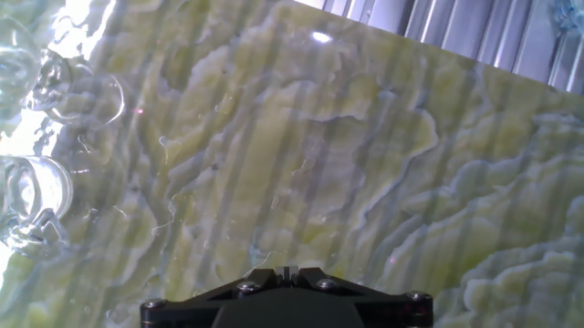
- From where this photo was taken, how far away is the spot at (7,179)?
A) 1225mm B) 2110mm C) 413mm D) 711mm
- C)
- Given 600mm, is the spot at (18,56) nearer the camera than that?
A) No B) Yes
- B)
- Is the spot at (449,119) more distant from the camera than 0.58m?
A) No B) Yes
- A)
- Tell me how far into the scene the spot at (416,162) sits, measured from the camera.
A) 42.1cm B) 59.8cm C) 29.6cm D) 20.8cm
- A)
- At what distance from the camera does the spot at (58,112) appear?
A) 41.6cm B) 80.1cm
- A)
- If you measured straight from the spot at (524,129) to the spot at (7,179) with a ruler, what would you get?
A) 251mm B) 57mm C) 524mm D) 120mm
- C)
